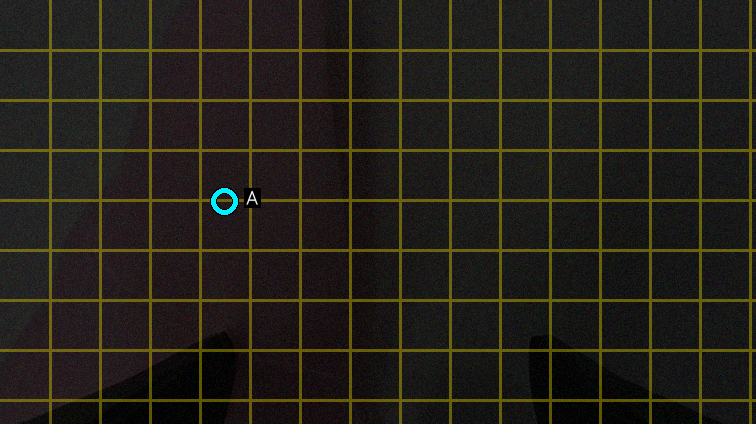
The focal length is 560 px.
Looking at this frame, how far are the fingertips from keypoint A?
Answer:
~0.060 m
